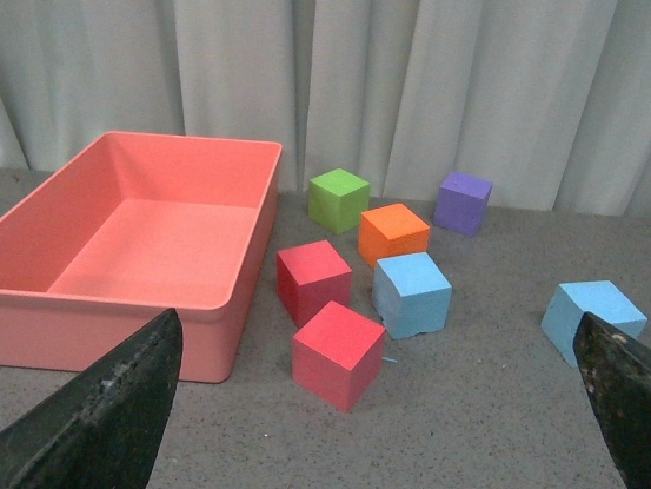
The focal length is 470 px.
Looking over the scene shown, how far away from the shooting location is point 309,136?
67.7cm

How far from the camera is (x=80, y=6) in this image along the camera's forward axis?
626 millimetres

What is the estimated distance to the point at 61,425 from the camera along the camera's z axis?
0.217 ft

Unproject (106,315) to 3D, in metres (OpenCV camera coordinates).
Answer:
(-0.172, 0.056, 0.371)

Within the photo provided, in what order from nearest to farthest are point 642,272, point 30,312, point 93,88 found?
point 30,312
point 642,272
point 93,88

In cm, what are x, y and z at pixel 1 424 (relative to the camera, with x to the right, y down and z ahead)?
(-26.3, 14.6, 38.2)

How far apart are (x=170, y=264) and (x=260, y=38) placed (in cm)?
31.7

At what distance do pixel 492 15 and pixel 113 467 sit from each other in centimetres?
64.8

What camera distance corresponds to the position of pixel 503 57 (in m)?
0.603

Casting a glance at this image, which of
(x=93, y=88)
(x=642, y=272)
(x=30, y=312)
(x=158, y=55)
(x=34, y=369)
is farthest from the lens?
(x=93, y=88)

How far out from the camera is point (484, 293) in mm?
550

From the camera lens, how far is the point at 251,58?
2.073ft

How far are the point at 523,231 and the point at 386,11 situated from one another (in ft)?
1.168

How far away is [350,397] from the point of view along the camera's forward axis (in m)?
0.399

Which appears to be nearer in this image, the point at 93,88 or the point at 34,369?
the point at 34,369

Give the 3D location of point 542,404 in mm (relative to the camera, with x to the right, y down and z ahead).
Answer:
(196, 145, 422)

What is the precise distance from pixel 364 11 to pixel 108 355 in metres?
0.599

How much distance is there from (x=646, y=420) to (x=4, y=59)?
2.775ft

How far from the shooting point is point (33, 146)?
74.9 centimetres

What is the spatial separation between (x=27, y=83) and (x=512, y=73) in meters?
0.696

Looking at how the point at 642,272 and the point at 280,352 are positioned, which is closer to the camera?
the point at 280,352

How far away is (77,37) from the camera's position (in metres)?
0.653

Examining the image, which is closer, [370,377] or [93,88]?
[370,377]
